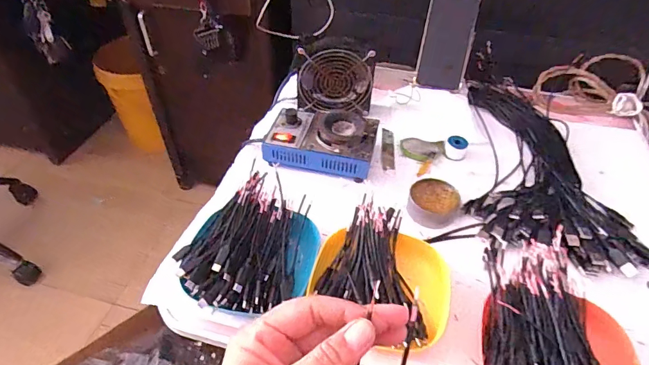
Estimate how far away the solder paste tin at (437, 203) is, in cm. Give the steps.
Opposite edges: (407, 204), (461, 204)
True span ≈ 6.9 cm
Span in the image = 461 - 407 = 54 px
Focal length ≈ 420 px
Distance from the camera = focal length * true span / span in the image = 420 * 6.9 / 54 = 53.7 cm
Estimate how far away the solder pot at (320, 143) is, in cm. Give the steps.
Opposite edges: (267, 132), (373, 151)
True span ≈ 15.2 cm
Span in the image = sqrt((373 - 267)^2 + (151 - 132)^2) = 108 px
Distance from the camera = focal length * true span / span in the image = 420 * 15.2 / 108 = 59.1 cm
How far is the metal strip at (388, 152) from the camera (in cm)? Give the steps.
Opposite edges: (386, 128), (387, 171)
True span ≈ 6.4 cm
Span in the image = sqrt((387 - 386)^2 + (171 - 128)^2) = 43 px
Distance from the camera = focal length * true span / span in the image = 420 * 6.4 / 43 = 62.5 cm
